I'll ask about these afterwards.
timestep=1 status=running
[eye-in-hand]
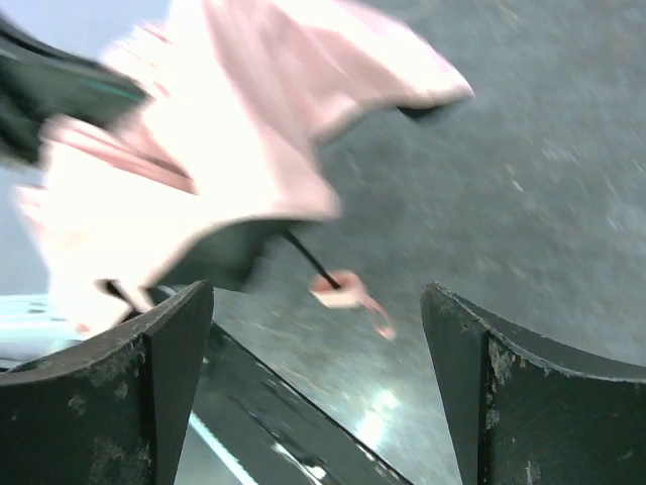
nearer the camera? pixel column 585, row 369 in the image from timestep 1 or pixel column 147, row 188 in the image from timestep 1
pixel column 585, row 369 in the image from timestep 1

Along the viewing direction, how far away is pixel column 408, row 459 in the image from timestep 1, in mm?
416

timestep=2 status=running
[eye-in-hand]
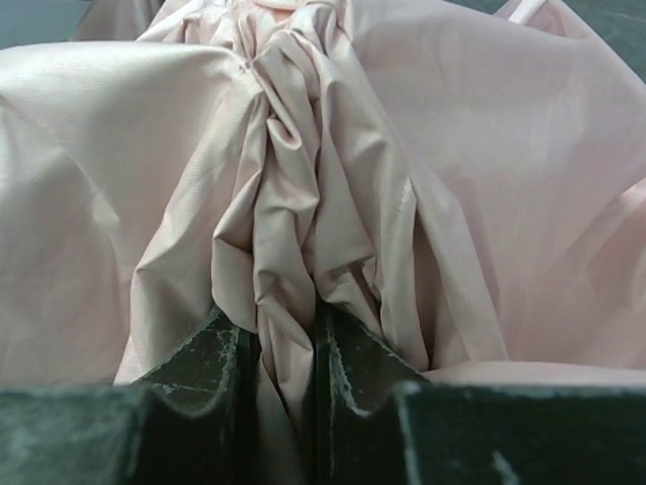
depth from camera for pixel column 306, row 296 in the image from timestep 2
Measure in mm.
106

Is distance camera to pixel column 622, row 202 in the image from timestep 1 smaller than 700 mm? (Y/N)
Y

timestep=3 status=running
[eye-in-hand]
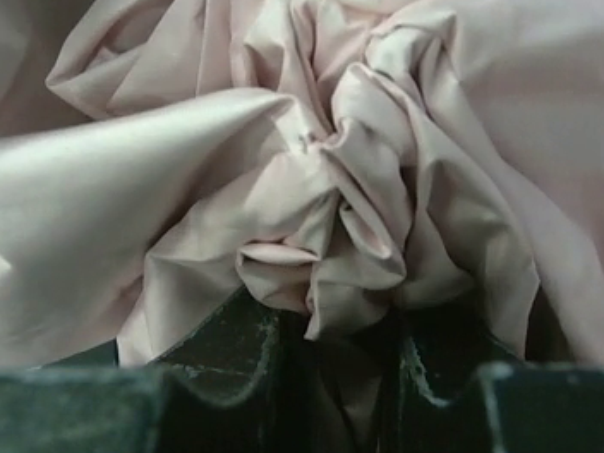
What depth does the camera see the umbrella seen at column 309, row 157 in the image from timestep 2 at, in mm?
105

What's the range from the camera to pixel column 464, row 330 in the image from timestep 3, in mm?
90

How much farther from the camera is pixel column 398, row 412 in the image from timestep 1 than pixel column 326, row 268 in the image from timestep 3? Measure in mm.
341

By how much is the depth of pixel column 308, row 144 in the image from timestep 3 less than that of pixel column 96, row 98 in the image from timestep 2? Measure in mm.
21

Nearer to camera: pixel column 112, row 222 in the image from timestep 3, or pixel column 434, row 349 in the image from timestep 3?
pixel column 434, row 349 in the image from timestep 3

